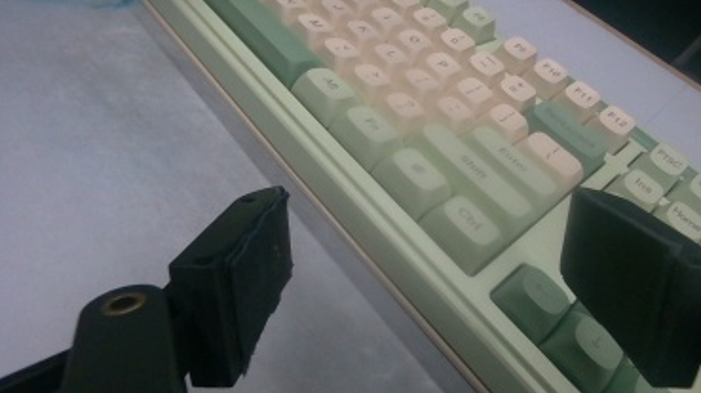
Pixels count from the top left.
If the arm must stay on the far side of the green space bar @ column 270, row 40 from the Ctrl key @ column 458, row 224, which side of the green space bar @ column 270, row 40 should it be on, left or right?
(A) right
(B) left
B

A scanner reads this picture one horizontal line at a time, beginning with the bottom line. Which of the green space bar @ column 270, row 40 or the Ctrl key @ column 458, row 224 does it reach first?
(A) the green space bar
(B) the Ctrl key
B

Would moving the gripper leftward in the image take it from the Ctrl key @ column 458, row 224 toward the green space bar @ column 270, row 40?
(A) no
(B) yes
B

